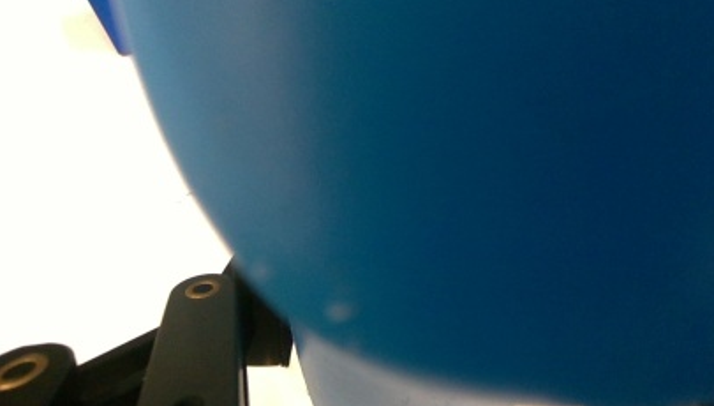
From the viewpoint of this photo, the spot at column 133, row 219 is 26 centimetres away.
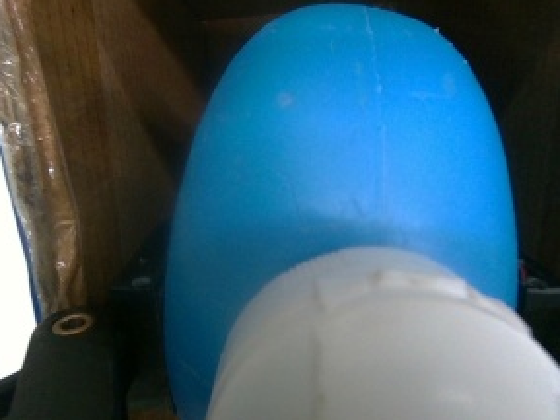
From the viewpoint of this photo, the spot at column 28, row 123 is 6 centimetres away.
